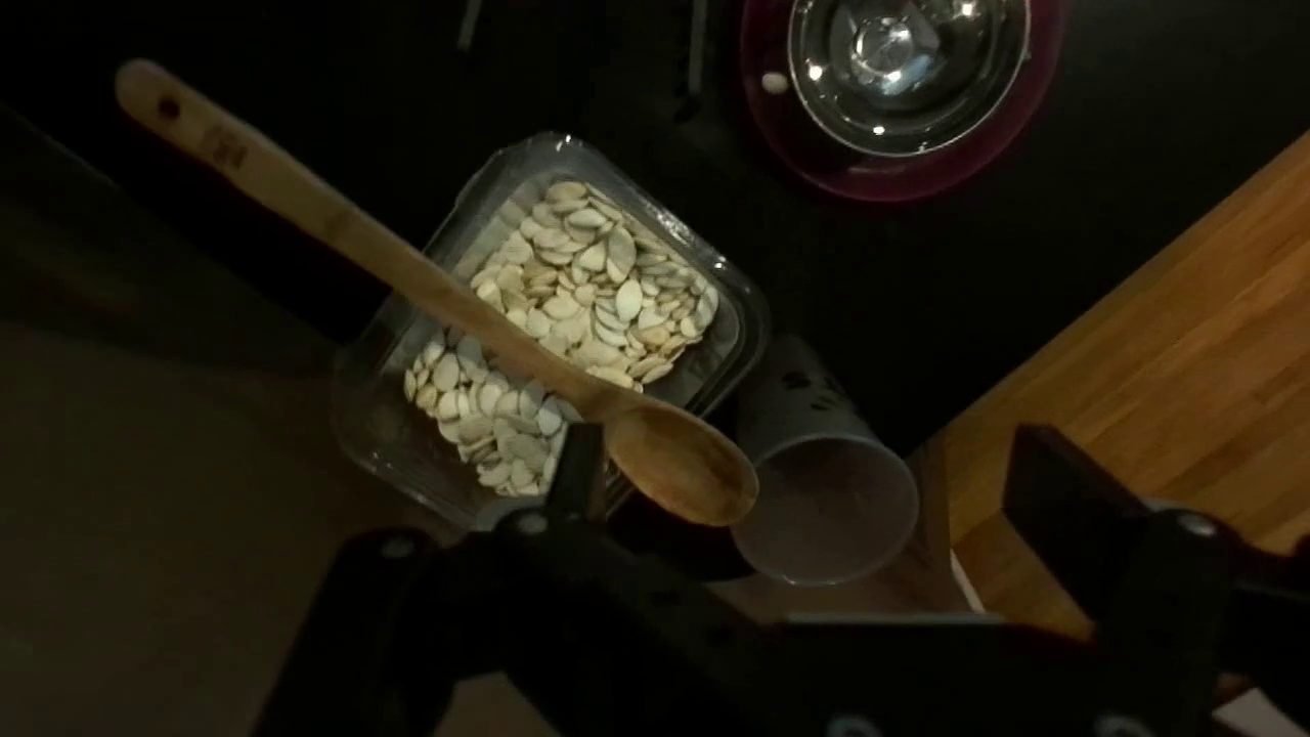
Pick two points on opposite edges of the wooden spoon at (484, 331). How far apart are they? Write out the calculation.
True span ≈ 29.7 cm
Edges: (116, 86), (749, 508)
Apparent span = √((749 - 116)² + (508 - 86)²) = 761 px
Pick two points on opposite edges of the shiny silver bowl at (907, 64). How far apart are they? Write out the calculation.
True span ≈ 11.5 cm
Edges: (792, 78), (1014, 78)
Apparent span = 1014 - 792 = 222 px
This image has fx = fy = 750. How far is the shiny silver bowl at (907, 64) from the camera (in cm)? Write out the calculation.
Distance = focal length × true span / apparent span = 750 × 11.5 / 222 = 38.9 cm
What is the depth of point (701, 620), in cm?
8.7
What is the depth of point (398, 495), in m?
0.483
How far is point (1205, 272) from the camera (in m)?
1.201
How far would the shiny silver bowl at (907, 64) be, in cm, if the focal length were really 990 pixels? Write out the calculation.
Distance = focal length × true span / apparent span = 990 × 11.5 / 222 = 51.3 cm
